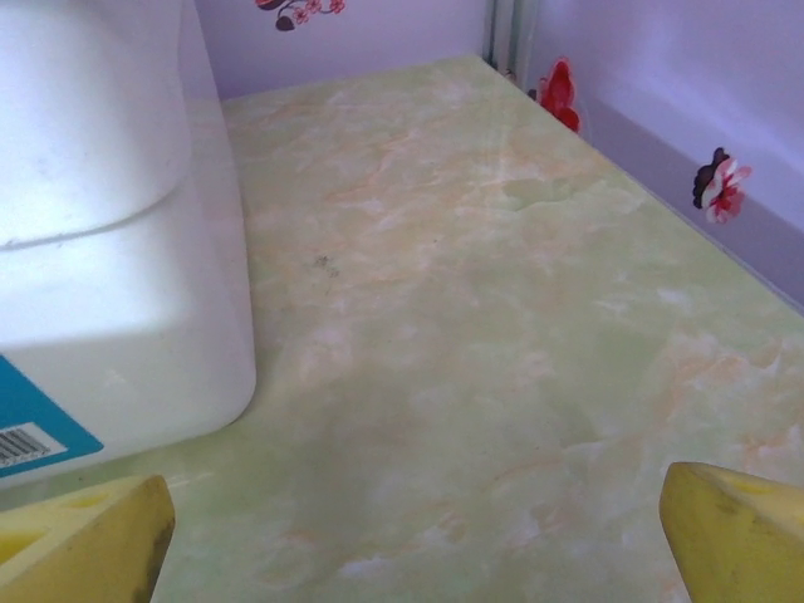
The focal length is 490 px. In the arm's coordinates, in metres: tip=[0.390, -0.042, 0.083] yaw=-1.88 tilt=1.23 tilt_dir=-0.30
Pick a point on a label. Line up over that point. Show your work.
Label: at (40, 436)
Going straight down, the gripper lands at: (425, 600)
Offset right in the image ≈ -0.113 m
Offset up in the image ≈ 0.035 m
Image right, in the arm's axes = (cos(yaw), sin(yaw)) = (cos(-1.88), sin(-1.88)) = (-0.304, -0.953)
Image up, in the arm's axes = (-sin(yaw), cos(yaw)) = (0.953, -0.304)
Move = offset right * image right + offset up * image up = -0.113 * (-0.304, -0.953) + 0.035 * (0.953, -0.304) = (0.068, 0.097) m
New position = tip + move = (0.390, -0.042) + (0.068, 0.097) = (0.458, 0.055) m
Length of the move = sqrt(0.068^2 + 0.097^2) = 0.118 m
Lined up before moving (within 0.02 m)? 0.118 >= 0.02, so no
